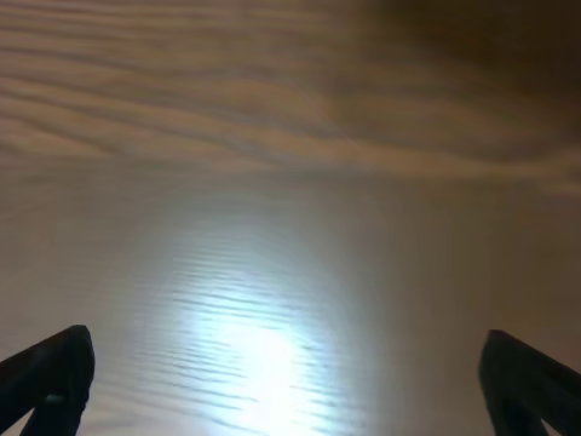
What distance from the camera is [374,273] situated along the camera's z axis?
23.3 cm

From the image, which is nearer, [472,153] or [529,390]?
[529,390]

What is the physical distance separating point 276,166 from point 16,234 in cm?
18.3

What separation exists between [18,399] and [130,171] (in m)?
0.189

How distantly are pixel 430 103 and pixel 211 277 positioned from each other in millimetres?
164

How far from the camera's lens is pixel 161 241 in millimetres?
247

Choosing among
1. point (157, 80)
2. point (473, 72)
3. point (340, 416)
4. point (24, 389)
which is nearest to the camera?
point (24, 389)

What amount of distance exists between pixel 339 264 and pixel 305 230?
29 millimetres

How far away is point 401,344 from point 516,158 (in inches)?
4.91

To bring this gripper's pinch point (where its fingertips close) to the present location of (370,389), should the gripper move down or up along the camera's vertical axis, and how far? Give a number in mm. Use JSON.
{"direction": "down", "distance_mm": 73}

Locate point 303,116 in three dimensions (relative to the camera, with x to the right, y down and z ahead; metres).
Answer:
(0.007, -0.057, 0.223)

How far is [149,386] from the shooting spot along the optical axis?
266mm

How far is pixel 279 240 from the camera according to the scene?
0.778 ft

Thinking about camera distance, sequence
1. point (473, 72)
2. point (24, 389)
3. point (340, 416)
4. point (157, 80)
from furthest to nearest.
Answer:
point (340, 416), point (157, 80), point (473, 72), point (24, 389)

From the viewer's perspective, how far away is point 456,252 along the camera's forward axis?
0.225 metres

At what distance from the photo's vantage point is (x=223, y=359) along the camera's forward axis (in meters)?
0.255

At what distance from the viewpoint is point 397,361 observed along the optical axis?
24.0 cm

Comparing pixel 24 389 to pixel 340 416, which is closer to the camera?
pixel 24 389

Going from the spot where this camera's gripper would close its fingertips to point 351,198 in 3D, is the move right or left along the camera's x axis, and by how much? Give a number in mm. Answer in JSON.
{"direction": "right", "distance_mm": 37}

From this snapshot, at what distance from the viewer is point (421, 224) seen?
22.5cm

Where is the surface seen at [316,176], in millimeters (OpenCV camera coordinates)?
(15, -24, 228)

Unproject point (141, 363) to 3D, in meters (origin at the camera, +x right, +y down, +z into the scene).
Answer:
(-0.101, 0.099, 0.263)

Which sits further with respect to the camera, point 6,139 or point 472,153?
point 6,139

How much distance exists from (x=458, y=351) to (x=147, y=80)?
24.5cm

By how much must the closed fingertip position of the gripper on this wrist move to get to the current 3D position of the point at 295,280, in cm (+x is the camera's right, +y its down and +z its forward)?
(0.5, 0.3, 14.5)

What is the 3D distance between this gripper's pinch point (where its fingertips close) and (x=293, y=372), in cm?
16.8

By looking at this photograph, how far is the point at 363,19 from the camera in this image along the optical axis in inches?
8.28
